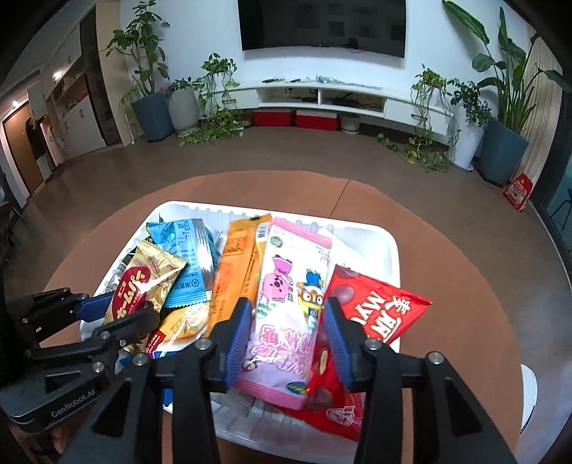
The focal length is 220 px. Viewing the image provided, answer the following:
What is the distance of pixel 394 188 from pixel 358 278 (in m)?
1.17

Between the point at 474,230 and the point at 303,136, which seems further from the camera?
the point at 303,136

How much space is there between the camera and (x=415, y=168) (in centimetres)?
125.0

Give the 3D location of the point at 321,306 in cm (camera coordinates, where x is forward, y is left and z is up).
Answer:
(12.4, -2.0, -3.4)

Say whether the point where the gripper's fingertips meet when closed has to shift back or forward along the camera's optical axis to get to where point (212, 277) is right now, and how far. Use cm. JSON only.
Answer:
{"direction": "forward", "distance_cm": 3.1}

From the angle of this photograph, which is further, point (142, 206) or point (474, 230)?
point (474, 230)

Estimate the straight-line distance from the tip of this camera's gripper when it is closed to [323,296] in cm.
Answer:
2.2

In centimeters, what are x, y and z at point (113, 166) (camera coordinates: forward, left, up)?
(168.1, 187.1, 88.6)

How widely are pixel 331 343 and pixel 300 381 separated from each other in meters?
0.03

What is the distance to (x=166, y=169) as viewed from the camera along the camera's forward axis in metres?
1.41

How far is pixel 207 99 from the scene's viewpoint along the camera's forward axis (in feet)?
4.69

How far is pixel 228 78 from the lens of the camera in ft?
4.57

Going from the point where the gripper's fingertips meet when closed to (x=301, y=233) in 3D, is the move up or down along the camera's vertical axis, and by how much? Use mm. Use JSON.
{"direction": "up", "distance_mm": 46}

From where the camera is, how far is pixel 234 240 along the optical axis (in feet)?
0.52

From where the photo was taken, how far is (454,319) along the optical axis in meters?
0.16

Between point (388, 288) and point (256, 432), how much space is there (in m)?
0.13

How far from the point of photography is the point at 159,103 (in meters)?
1.51

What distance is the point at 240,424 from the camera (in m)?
0.11

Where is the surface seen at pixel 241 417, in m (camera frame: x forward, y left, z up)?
(0.117, 0.032, -0.118)

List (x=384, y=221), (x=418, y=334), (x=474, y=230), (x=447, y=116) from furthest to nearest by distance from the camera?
1. (x=447, y=116)
2. (x=474, y=230)
3. (x=384, y=221)
4. (x=418, y=334)

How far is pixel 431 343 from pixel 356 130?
181.5 centimetres

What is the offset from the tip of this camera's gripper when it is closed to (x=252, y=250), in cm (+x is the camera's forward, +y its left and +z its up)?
(1.8, 2.4, 3.5)

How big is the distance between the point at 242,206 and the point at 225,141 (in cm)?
162.6

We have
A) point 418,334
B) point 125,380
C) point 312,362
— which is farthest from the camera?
point 418,334

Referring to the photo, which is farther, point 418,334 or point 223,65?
point 223,65

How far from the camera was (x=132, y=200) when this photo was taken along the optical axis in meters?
1.20

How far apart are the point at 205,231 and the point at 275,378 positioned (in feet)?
0.44
